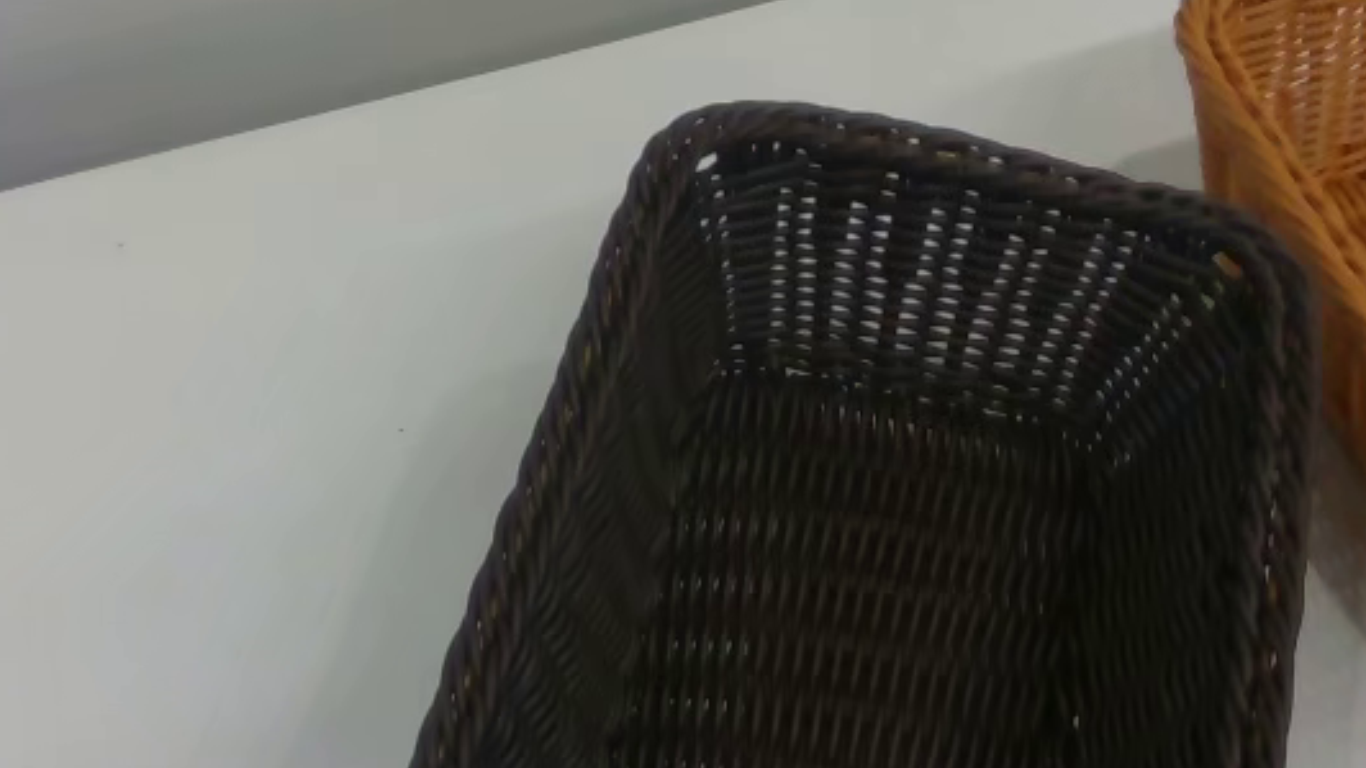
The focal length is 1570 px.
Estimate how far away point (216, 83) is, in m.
0.66
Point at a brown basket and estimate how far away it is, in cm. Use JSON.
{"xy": [907, 502], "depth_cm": 51.9}
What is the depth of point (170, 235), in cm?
59.6
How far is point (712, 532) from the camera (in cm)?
51.4
